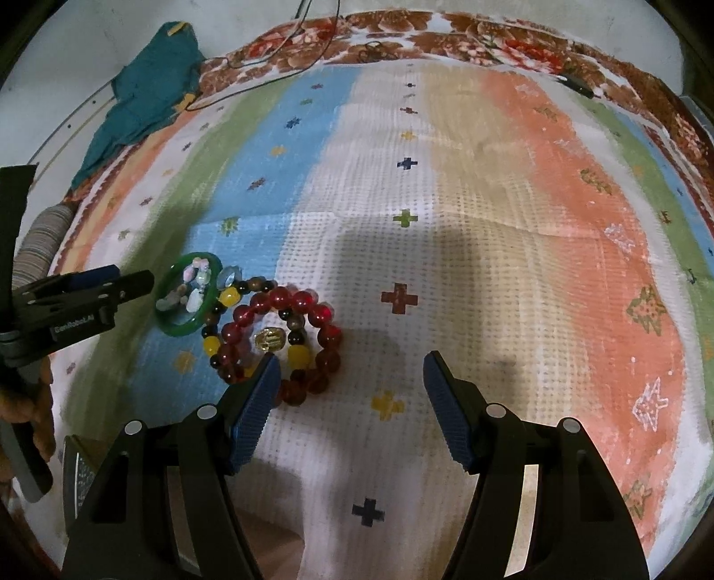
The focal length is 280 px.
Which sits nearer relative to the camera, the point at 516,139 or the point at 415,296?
the point at 415,296

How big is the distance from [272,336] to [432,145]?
8.12 inches

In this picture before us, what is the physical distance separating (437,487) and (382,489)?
27 millimetres

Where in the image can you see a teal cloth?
(148, 97)

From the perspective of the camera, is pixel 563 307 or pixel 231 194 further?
pixel 231 194

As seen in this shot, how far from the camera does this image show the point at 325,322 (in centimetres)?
14.9

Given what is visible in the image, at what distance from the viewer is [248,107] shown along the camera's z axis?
0.344 metres

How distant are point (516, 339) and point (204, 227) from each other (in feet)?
0.847

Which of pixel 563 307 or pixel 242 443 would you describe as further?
pixel 563 307

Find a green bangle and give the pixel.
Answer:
(179, 327)

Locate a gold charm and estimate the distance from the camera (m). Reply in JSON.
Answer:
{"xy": [270, 340], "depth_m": 0.154}

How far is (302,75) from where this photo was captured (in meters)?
0.384

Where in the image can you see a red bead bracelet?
(284,304)

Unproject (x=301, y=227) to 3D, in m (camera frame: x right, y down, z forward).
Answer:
(-0.039, -0.046, 0.191)

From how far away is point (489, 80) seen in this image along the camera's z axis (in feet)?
0.961

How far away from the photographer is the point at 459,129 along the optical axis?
22.8cm

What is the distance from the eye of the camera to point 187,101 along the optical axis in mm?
472

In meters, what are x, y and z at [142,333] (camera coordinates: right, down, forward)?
(-0.179, 0.035, 0.176)

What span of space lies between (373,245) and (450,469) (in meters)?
0.137

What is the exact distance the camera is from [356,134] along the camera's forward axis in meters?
0.241

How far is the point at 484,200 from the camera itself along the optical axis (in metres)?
0.175
